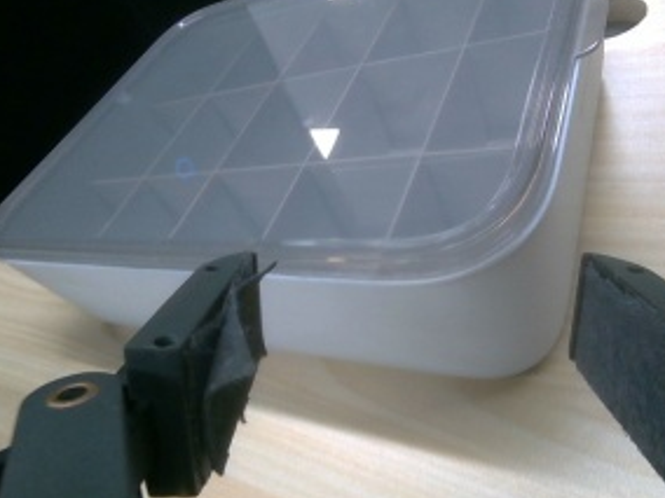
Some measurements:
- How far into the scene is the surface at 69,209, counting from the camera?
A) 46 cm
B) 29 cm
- B
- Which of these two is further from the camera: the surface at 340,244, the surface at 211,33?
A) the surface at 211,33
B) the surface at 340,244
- A
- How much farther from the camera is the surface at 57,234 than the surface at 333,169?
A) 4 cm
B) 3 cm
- A
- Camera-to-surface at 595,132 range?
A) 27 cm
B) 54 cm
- A
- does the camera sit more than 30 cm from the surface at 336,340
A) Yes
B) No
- B
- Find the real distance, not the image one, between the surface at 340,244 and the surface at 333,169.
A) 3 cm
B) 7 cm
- B
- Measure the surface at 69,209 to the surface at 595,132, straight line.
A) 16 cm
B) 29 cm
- B
